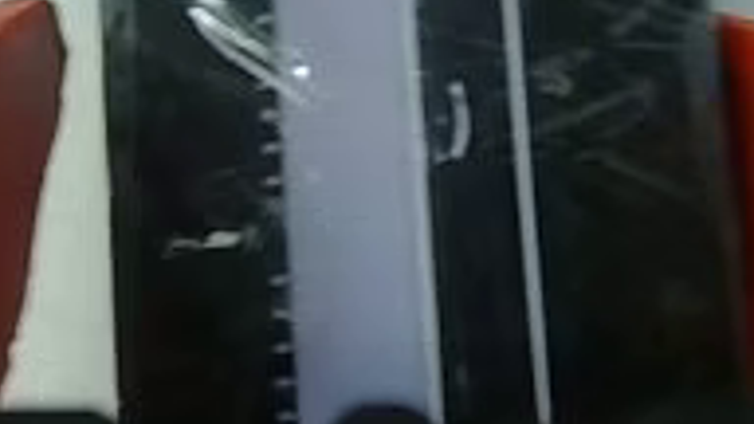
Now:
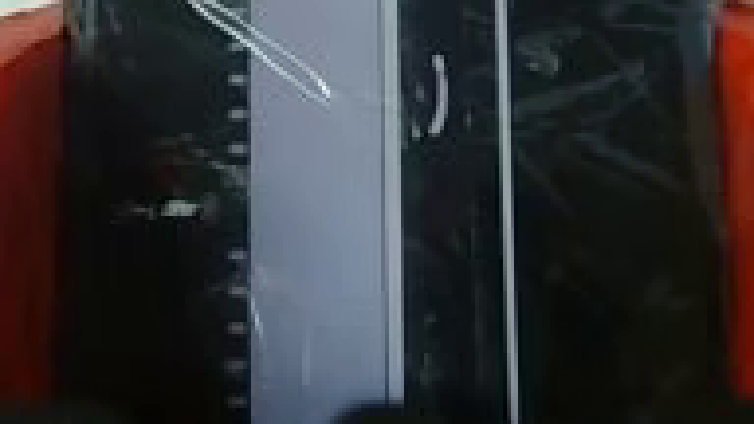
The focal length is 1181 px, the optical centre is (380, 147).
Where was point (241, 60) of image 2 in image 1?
moved
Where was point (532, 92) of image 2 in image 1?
moved
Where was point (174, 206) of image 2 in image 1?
moved
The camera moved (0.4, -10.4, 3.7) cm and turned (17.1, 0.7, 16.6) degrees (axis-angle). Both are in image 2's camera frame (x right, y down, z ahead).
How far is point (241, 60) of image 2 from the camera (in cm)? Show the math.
In image 1: it moved, so can't triangulate
Estimated depth: about 11.0 cm
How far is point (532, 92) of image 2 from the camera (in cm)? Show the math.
In image 1: it moved, so can't triangulate
Estimated depth: about 10.6 cm
